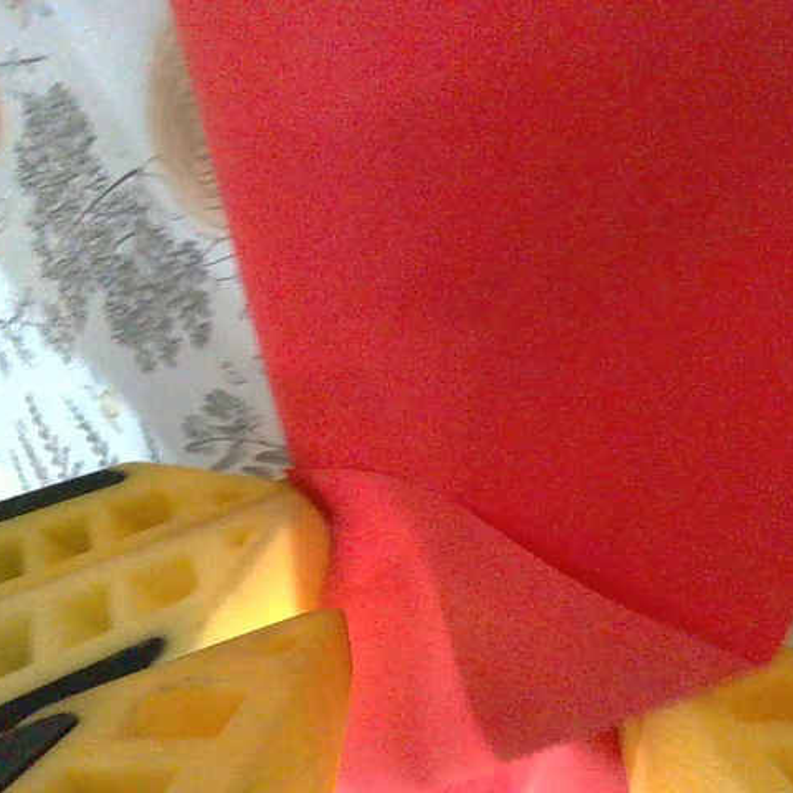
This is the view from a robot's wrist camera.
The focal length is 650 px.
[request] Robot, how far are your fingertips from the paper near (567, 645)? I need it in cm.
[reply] 1.3
